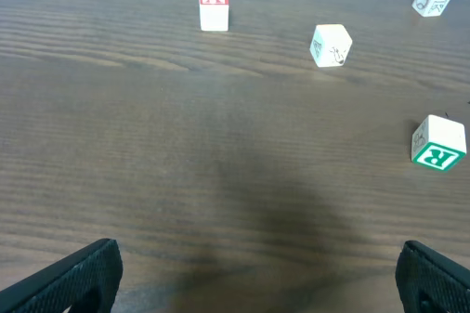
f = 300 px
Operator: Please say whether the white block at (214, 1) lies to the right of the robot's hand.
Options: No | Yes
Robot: No
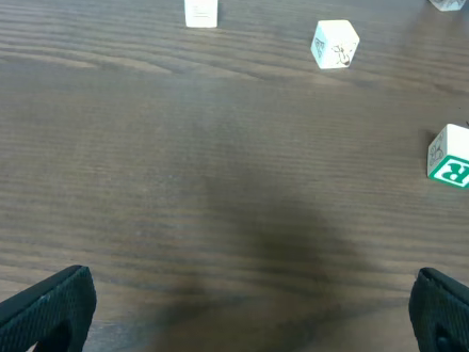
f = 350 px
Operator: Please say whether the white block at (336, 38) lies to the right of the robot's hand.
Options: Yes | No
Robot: Yes
